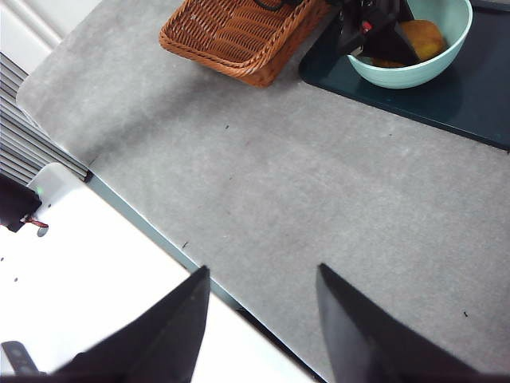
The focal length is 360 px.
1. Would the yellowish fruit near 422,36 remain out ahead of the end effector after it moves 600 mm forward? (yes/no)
no
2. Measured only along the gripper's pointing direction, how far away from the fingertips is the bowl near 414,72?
242 mm
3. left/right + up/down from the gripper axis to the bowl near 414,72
right: 139 mm, up: 54 mm
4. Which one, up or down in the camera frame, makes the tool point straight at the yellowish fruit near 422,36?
up
